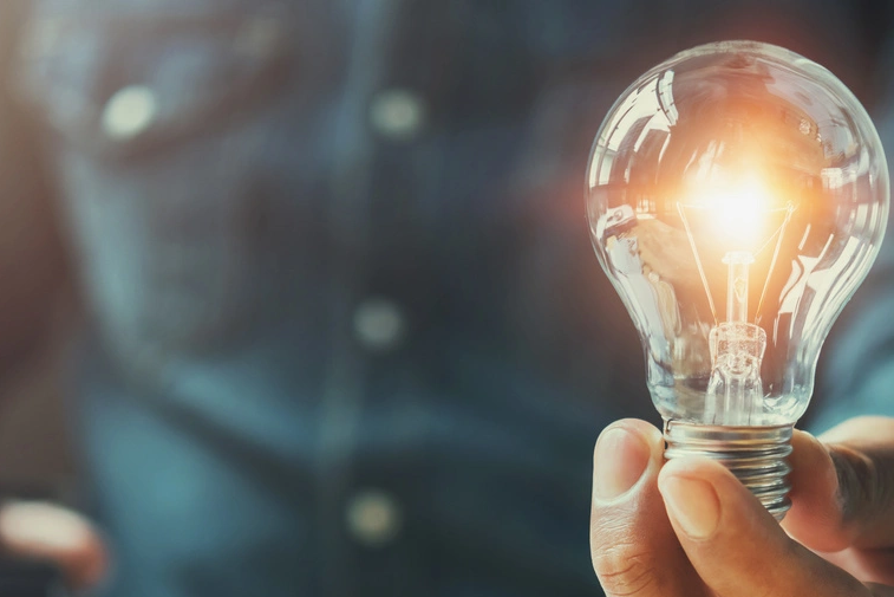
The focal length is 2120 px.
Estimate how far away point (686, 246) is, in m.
0.437
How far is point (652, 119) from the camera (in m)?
0.427
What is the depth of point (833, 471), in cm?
42.0
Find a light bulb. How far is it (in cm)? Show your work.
Pixel: (735, 239)
Endpoints: (735, 473), (738, 43)
Apparent size = √((738 − 735)² + (473 − 43)²) = 430 px
Physical size ≈ 8.8 cm
Depth = focal length × physical size / apparent size = 2120 × 8.8 / 430 = 43.4 cm
